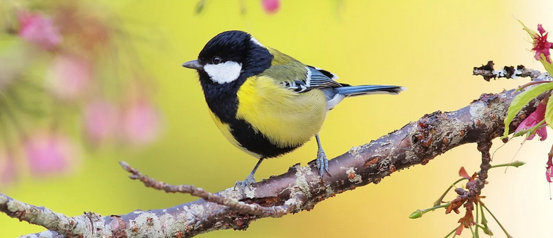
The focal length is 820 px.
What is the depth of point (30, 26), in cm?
41.9
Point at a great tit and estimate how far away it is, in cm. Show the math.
Location: (268, 97)
Edges: (182, 64), (398, 92)
Size in the image = sqrt((398 - 182)^2 + (92 - 64)^2) = 218 px
Real size ≈ 12.3 cm
Depth = focal length * real size / size in the image = 820 * 12.3 / 218 = 46.3 cm
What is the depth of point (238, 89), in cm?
45.8
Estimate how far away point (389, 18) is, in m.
0.644
